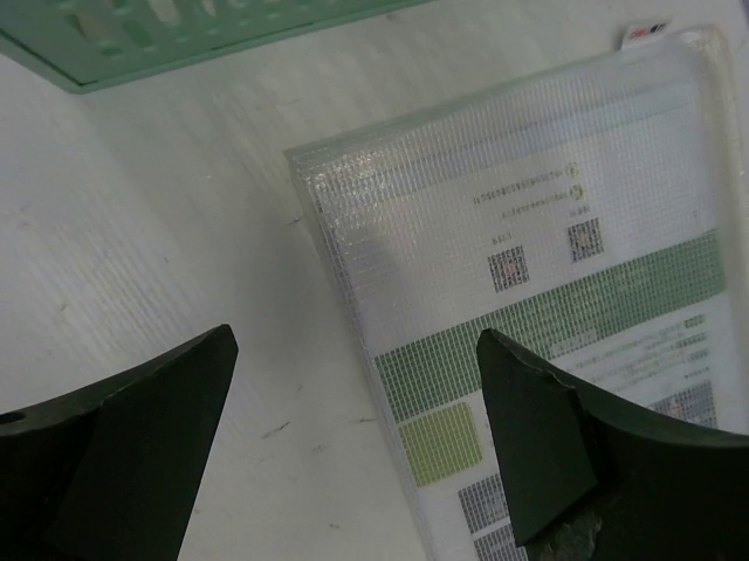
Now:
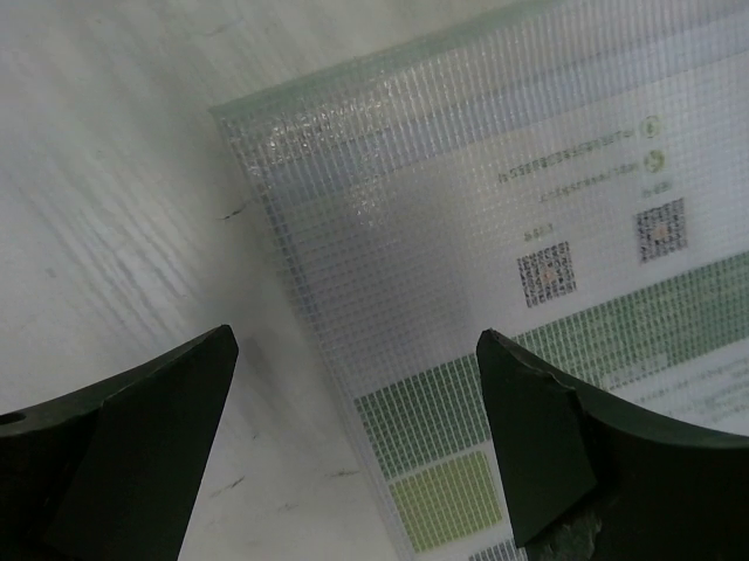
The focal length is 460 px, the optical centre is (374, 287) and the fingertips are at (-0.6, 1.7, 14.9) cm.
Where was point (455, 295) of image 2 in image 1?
[446, 281]
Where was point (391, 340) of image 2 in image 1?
[402, 312]
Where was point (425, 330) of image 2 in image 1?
[426, 305]
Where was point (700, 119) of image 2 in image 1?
[604, 165]
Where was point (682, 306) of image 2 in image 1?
[604, 294]
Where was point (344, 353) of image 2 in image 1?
[369, 321]
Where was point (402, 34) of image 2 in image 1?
[409, 107]
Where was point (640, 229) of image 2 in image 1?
[571, 238]
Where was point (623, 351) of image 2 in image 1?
[564, 326]
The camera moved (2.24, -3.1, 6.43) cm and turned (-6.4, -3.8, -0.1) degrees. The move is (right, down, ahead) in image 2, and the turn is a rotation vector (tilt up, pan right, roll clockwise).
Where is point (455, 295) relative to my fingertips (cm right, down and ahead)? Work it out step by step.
Match in image 1: (446, 281)
Lens distortion: small
Corrected for the turn = (446, 281) rotated by (6.4, 3.8, 0.1) degrees = (478, 229)
Parallax in y = 229 − 295 = -66 px
Pixels from centre = 229 − 287 = -58 px
Depth = (focal length × move down − pixels from centre × move ahead) / parallax = (460 × (-3.1) − (-58) × 6.43) / (-66) = (-1426 − (-372.94)) / (-66) = -1053.06 / (-66) = 16.0 cm
Right of the camera = (x − centre x) × depth / focal length = (455 − 374) × 16.0 / 460 = 2.8 cm
Down from the camera = (y − centre y) × depth / focal length = (295 − 287) × 16.0 / 460 = 0.3 cm
Offset = (right, down, depth) − fingertips = (2.8, 0.3, 16.0) − (-0.6, 1.7, 14.9) = (3.4, -1.4, 1.1) cm
Is that point where the fingertips would close? no
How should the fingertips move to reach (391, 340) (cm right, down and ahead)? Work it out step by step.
Match in image 1: (402, 312)
Lens distortion: small
Corrected for the turn = (402, 312) rotated by (6.4, 3.8, 0.1) degrees = (433, 261)
Parallax in y = 261 − 340 = -79 px
Pixels from centre = 261 − 287 = -26 px
Depth = (focal length × move down − pixels from centre × move ahead) / parallax = (460 × (-3.1) − (-26) × 6.43) / (-79) = (-1426 − (-167.18)) / (-79) = -1258.82 / (-79) = 15.9 cm
Right of the camera = (x − centre x) × depth / focal length = (391 − 374) × 15.9 / 460 = 0.6 cm
Down from the camera = (y − centre y) × depth / focal length = (340 − 287) × 15.9 / 460 = 1.8 cm
Offset = (right, down, depth) − fingertips = (0.6, 1.8, 15.9) − (-0.6, 1.7, 14.9) = (1.2, 0.1, 1.0) cm
Is that point where the fingertips would close? yes
